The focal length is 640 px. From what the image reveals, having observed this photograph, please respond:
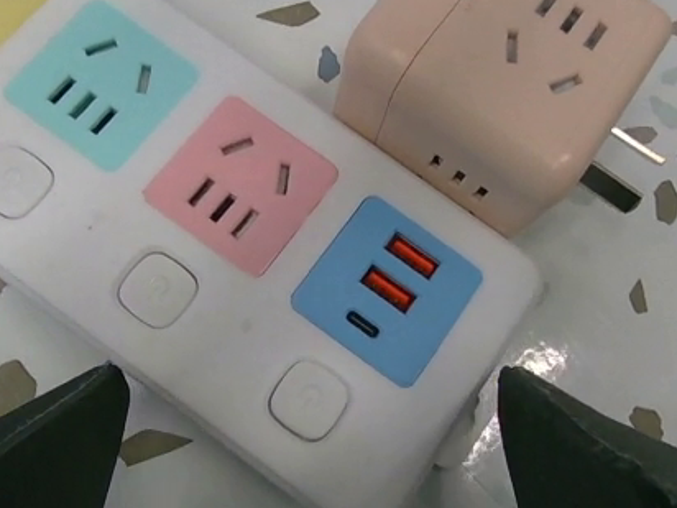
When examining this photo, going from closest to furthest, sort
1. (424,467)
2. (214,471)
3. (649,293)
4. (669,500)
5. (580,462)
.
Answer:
(669,500)
(580,462)
(424,467)
(214,471)
(649,293)

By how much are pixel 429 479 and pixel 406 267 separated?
59 millimetres

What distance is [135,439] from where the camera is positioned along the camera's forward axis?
162 millimetres

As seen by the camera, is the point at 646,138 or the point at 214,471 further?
the point at 646,138

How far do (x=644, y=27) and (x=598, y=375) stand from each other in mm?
92

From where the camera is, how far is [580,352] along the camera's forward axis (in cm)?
17.9

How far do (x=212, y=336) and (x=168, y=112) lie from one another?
0.179 feet

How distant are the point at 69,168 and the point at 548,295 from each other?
0.13 metres

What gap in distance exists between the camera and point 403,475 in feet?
0.45

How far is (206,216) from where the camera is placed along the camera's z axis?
0.15 meters

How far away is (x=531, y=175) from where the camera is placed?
0.434 feet

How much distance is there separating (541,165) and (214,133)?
0.246ft

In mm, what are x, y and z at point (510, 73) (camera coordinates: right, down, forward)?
(36, -37, 134)

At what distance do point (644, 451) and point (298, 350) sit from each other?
2.91 inches

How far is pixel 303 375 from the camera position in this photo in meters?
0.14

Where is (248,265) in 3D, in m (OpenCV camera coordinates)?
(-0.020, 0.003, 0.146)

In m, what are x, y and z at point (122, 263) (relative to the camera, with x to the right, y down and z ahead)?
(-0.048, 0.002, 0.143)

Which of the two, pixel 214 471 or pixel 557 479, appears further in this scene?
pixel 214 471

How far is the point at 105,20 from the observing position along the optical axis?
0.519ft

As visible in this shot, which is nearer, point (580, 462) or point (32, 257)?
point (580, 462)

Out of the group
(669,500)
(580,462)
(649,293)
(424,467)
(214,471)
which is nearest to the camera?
(669,500)

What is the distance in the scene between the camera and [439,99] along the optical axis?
0.13m

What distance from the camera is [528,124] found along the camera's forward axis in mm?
131
